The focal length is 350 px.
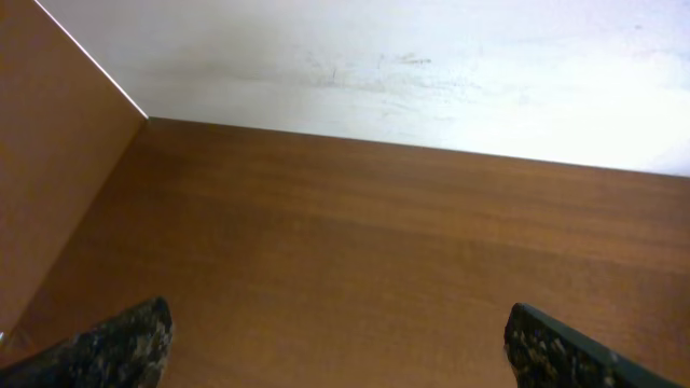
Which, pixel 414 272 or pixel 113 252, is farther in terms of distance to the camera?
pixel 113 252

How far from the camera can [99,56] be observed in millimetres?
570

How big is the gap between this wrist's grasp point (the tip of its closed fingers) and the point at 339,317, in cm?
38.8

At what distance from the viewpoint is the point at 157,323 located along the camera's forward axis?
3.42 inches

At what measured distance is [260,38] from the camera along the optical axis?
459mm

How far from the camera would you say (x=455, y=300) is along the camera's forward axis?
1.487 feet

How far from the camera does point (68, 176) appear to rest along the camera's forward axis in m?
0.56

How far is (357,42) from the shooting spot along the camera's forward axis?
43.0 centimetres

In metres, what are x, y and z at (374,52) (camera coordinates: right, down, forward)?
(0.036, -0.179, 0.437)

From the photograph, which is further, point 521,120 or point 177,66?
point 177,66

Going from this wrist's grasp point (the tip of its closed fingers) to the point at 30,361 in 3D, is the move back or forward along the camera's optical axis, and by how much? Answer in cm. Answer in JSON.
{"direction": "back", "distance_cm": 3.7}

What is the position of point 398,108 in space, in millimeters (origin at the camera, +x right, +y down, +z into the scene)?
(77, -128, 516)

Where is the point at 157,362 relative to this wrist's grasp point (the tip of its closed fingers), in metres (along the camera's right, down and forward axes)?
(-0.047, 0.009, -0.007)

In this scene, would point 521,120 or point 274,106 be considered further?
point 274,106

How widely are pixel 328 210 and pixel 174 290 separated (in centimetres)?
25.4

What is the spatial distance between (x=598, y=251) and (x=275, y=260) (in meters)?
0.44

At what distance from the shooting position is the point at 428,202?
52.9 centimetres

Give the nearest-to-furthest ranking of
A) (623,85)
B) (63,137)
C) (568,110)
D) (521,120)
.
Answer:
1. (623,85)
2. (568,110)
3. (521,120)
4. (63,137)

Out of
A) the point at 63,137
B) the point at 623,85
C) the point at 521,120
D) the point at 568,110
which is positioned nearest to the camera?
the point at 623,85

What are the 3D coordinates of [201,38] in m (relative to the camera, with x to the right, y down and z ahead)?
(-0.201, -0.219, 0.484)

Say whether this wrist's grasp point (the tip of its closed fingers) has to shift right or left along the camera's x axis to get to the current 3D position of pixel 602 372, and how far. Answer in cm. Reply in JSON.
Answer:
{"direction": "right", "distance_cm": 4.9}

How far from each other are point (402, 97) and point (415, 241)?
20.6 centimetres

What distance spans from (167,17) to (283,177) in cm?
27.6

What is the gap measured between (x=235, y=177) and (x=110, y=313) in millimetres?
271

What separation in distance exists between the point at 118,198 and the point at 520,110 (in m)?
0.66

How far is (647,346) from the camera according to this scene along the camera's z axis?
0.40 metres

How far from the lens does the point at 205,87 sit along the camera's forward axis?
0.58 meters
